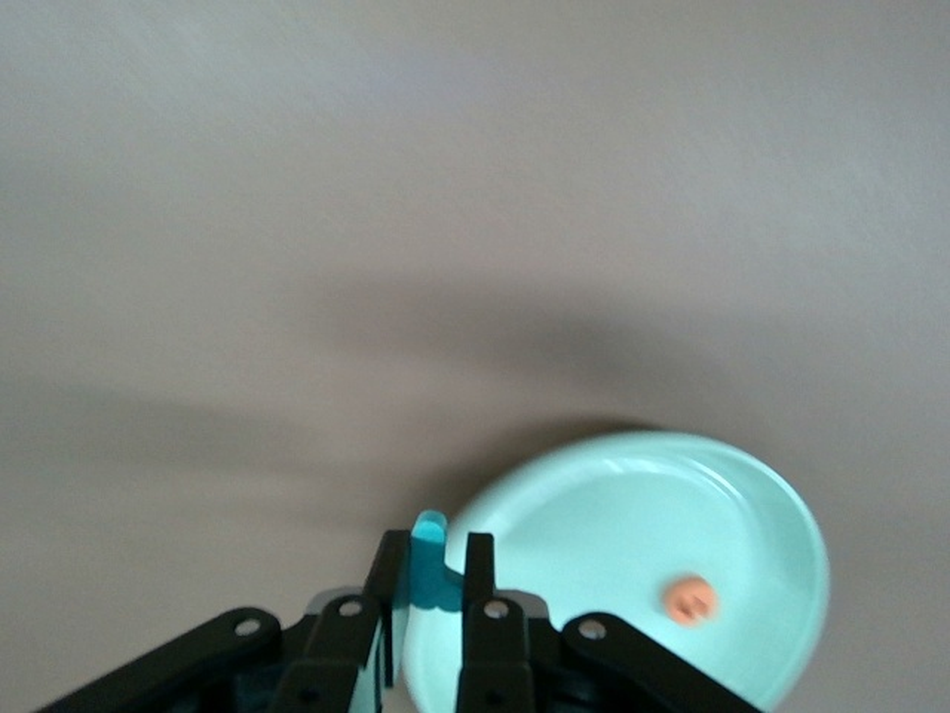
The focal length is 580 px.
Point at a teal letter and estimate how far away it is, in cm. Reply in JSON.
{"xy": [431, 538], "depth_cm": 15.4}
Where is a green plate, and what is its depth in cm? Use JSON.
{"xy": [625, 513], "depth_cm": 26.8}
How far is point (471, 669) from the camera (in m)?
0.093
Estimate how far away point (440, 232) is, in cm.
22.4
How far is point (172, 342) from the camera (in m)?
0.224
